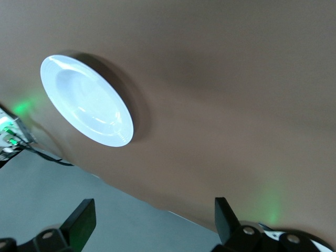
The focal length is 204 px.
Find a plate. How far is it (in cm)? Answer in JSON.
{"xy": [84, 103], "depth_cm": 44.5}
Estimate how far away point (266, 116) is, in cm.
27.4
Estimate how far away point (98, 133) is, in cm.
46.7
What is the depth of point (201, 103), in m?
0.311
